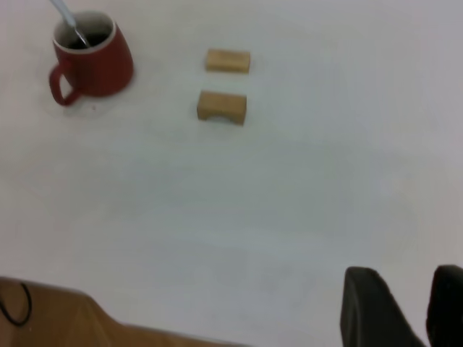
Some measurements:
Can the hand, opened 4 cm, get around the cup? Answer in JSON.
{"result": false}

